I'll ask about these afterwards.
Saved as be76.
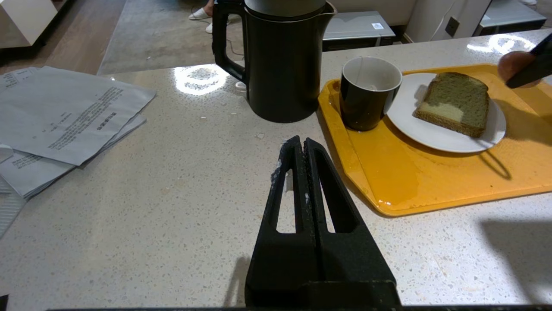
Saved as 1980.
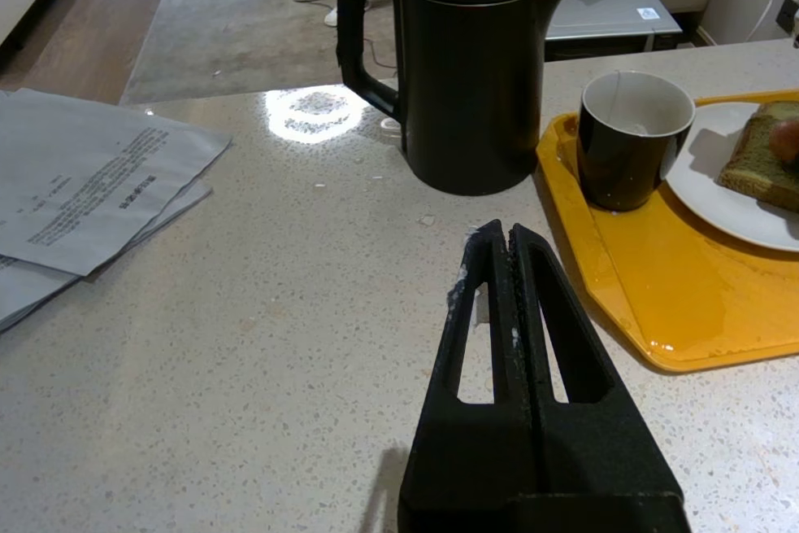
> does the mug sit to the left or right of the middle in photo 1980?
right
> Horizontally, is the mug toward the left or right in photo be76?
right
